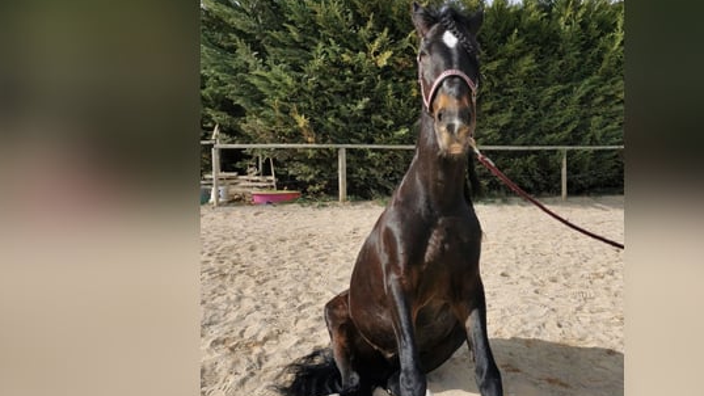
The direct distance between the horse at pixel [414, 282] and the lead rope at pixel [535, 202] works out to 2.3 ft.
